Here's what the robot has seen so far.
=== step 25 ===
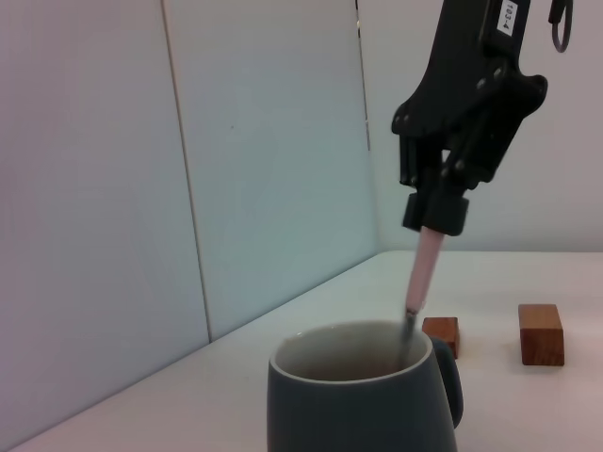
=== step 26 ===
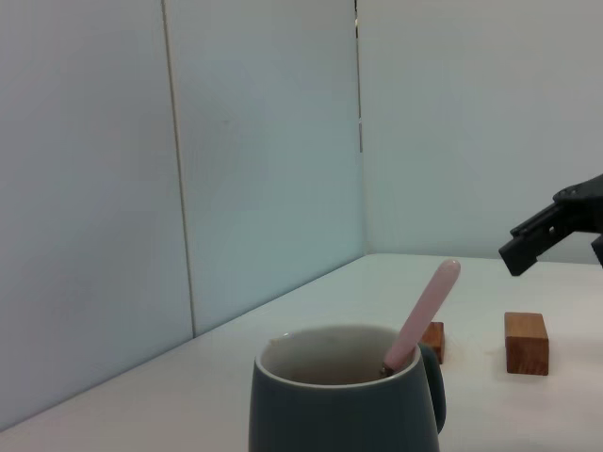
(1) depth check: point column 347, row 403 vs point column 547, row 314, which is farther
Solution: Point column 547, row 314
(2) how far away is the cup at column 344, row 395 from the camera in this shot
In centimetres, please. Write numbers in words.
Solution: Twenty-two centimetres
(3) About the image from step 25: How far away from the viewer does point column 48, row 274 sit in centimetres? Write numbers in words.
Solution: Forty-one centimetres
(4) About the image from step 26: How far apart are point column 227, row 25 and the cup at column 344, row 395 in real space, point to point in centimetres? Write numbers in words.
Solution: Forty-three centimetres
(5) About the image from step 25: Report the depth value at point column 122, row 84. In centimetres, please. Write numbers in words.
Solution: Forty-six centimetres
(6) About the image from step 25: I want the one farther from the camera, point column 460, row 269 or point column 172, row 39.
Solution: Point column 460, row 269
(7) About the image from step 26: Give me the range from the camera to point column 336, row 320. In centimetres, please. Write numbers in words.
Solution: Fifty-five centimetres
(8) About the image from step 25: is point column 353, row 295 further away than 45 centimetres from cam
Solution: Yes
